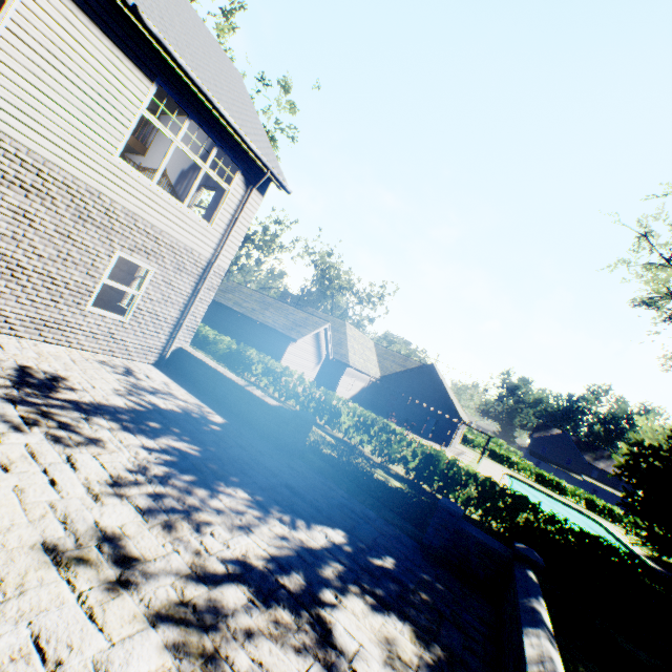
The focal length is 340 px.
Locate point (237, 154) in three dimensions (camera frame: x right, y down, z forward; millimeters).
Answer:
(-2812, -5188, 9625)

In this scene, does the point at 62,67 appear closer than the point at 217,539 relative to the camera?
No

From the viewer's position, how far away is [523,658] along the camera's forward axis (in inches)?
126

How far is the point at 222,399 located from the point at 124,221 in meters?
4.97

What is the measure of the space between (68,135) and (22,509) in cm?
693

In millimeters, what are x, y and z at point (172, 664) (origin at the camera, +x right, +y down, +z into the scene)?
(-1188, 2388, 2445)

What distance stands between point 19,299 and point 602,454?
99401 millimetres

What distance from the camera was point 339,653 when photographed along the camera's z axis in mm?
3205

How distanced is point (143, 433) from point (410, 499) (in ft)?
31.2

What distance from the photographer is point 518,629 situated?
3.84 metres

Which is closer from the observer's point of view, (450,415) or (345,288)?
(450,415)

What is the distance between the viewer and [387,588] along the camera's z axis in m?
4.59

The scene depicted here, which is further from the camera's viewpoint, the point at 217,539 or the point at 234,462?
the point at 234,462

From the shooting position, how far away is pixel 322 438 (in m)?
13.0

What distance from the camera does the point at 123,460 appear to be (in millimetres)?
4586

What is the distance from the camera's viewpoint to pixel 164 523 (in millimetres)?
3789

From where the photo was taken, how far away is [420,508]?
36.8 ft

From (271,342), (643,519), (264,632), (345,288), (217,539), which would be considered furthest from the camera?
(345,288)

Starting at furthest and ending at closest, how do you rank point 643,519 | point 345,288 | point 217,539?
point 345,288, point 643,519, point 217,539

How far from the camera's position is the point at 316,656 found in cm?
306

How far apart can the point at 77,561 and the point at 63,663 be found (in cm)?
87

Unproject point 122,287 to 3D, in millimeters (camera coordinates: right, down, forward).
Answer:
(-5326, -1217, 8375)

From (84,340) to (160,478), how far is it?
17.8 ft
